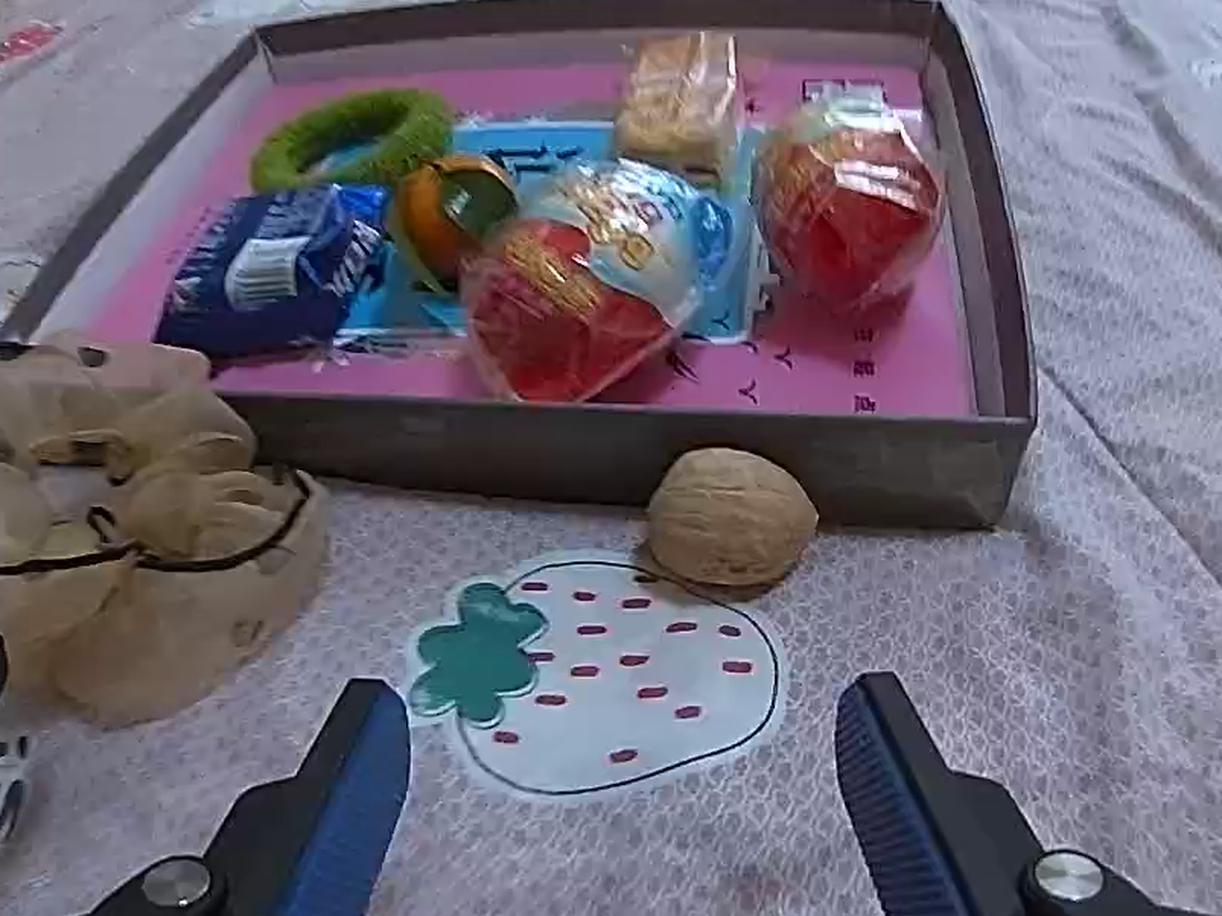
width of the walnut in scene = 3.4 centimetres
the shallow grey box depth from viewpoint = 20.6 centimetres
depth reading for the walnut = 18.6 centimetres
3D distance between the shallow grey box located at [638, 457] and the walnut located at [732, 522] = 3.0 centimetres
